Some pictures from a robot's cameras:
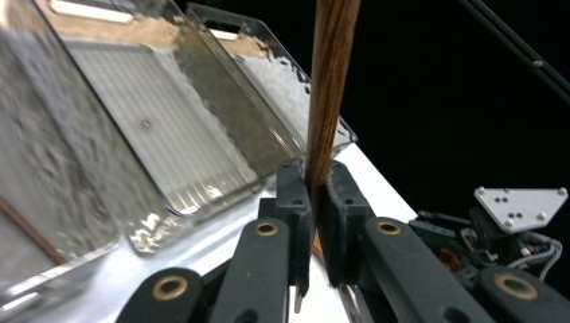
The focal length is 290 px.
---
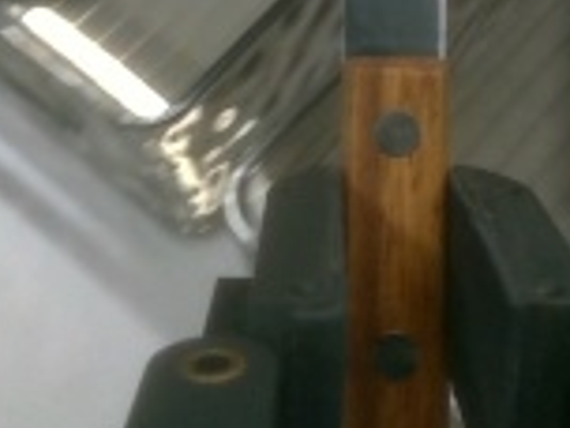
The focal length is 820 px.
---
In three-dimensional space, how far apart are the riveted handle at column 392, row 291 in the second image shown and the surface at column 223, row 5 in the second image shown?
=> 195 mm
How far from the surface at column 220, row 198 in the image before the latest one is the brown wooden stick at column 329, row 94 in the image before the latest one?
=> 162 mm
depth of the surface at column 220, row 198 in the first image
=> 214 mm
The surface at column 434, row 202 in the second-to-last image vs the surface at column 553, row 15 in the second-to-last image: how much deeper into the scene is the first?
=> 330 mm
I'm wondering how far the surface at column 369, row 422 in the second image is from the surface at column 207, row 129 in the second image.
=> 110 mm
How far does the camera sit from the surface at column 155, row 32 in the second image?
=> 261 mm
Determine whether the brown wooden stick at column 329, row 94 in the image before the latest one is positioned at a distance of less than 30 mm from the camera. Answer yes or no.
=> no
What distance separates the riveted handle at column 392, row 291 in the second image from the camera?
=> 86 mm
